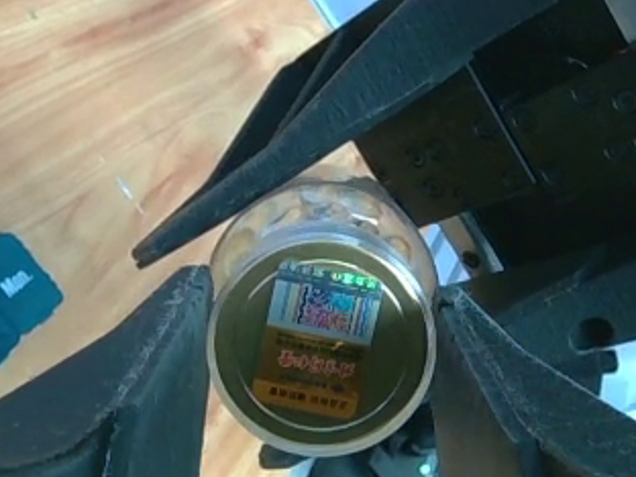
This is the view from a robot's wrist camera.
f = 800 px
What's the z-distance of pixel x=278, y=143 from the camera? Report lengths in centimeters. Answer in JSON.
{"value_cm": 17.2}
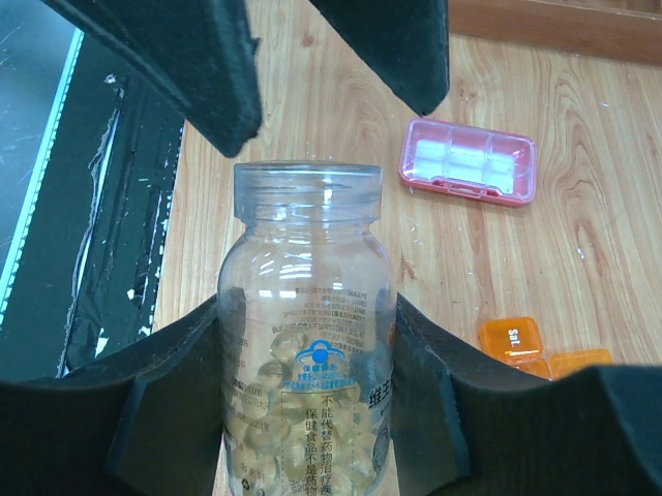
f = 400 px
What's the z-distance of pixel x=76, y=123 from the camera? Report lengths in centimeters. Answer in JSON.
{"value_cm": 37.6}
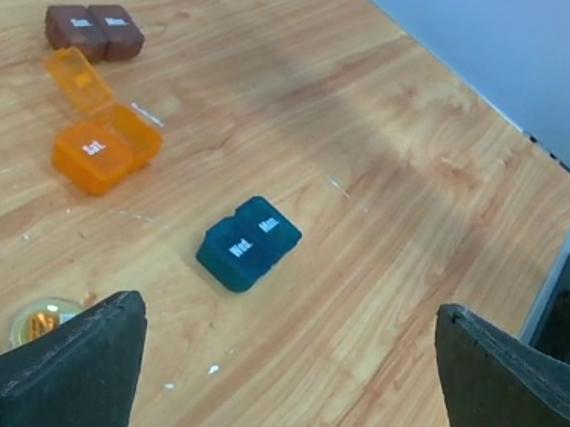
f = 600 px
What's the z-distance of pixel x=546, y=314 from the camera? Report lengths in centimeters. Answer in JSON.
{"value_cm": 46.1}
